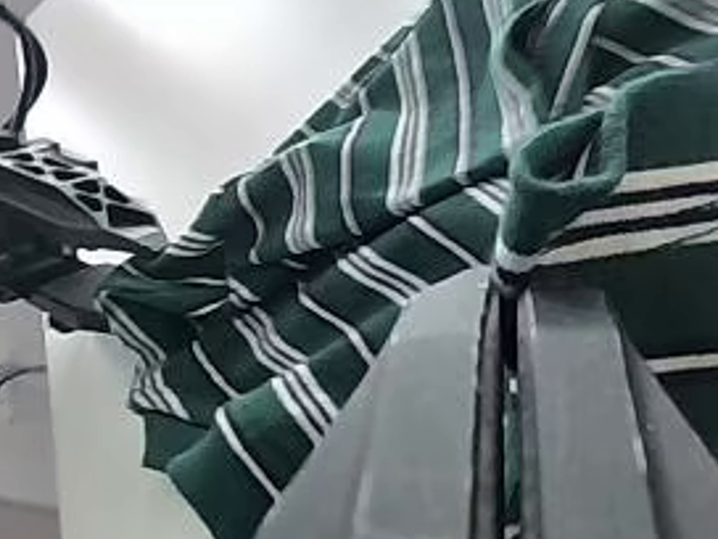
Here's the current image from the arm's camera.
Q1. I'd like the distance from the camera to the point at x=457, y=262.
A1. 22.1 cm

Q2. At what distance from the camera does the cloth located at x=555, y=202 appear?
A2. 10.3 cm

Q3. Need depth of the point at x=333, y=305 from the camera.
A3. 25.7 cm

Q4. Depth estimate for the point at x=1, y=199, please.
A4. 34.0 cm

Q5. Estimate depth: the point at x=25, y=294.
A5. 36.0 cm

